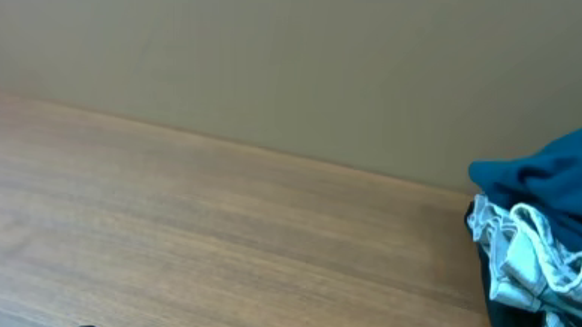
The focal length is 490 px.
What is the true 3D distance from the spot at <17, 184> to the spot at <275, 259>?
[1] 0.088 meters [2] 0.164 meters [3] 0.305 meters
3
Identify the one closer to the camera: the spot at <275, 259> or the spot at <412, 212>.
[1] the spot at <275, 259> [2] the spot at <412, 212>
1
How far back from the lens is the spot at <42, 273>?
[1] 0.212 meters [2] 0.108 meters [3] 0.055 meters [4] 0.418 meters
4
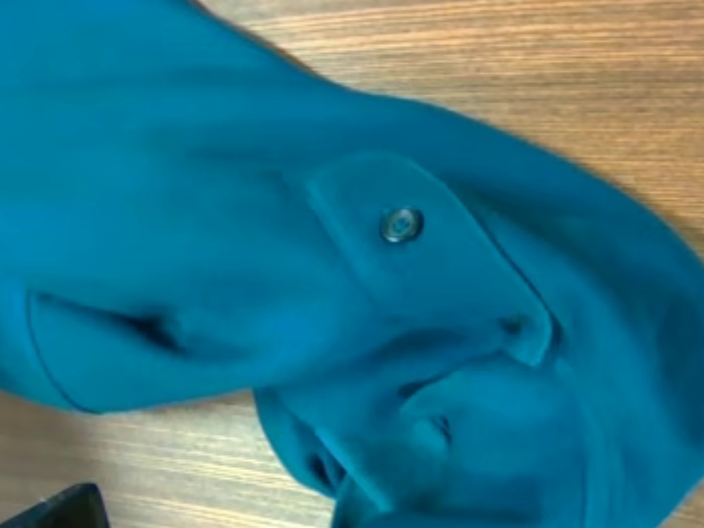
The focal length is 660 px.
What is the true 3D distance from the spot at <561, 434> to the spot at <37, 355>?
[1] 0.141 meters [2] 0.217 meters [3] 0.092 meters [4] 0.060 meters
2
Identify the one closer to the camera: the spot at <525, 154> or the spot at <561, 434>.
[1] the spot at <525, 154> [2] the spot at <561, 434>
2
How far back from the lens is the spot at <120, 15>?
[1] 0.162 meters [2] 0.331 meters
2
